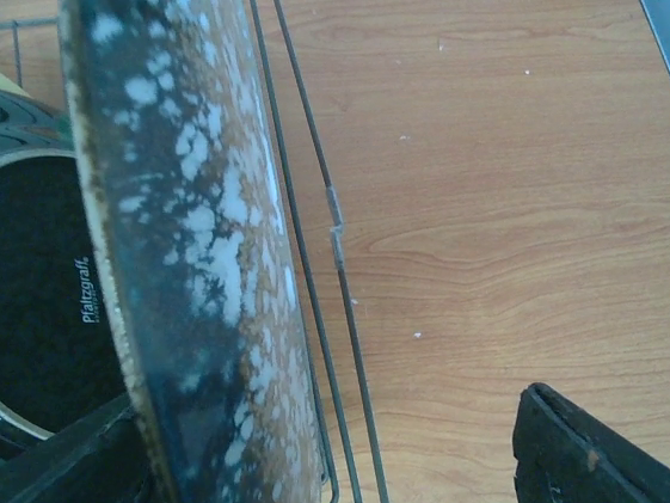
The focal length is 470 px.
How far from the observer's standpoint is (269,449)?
0.245ft

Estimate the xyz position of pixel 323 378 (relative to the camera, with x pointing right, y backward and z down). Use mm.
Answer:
(-8, -307, 82)

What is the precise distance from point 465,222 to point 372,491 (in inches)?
7.64

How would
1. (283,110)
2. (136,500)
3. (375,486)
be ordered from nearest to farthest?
1. (136,500)
2. (375,486)
3. (283,110)

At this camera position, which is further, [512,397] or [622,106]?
[622,106]

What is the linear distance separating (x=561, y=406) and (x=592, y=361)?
0.937 ft

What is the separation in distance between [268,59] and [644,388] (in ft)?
1.231

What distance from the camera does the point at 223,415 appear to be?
0.063 metres

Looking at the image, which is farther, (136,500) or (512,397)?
(512,397)

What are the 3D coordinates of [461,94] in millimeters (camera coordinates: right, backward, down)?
(106, -384, -130)

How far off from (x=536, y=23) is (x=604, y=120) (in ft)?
0.361

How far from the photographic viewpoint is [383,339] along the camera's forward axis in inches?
12.53

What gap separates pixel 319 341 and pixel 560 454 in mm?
244

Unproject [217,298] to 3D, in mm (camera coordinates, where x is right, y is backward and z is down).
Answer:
(-16, -63, 6)

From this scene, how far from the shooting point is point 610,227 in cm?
35.5

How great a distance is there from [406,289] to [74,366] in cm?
21.2

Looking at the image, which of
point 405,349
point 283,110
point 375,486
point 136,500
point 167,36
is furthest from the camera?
point 283,110

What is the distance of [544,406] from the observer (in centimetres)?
8.3

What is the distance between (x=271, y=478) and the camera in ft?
0.245

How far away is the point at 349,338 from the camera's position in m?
0.317

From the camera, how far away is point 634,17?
1.391 ft

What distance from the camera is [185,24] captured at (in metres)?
0.063

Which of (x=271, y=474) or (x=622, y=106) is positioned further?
(x=622, y=106)
